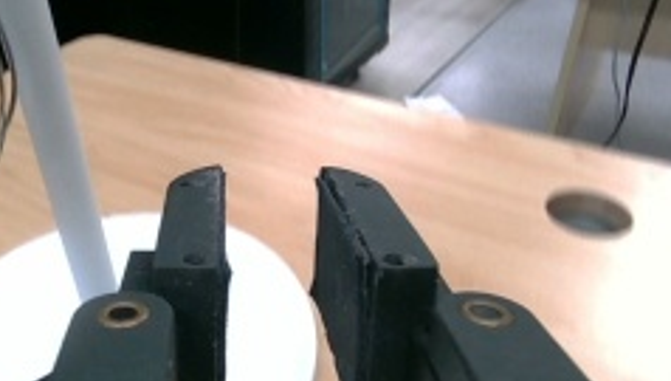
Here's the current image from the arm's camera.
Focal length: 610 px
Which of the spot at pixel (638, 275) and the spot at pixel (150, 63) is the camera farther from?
The spot at pixel (150, 63)
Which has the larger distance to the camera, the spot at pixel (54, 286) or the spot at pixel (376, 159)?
The spot at pixel (376, 159)
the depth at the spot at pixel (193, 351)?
7.9 centimetres
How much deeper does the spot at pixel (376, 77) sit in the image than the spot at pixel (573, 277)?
174.0 centimetres
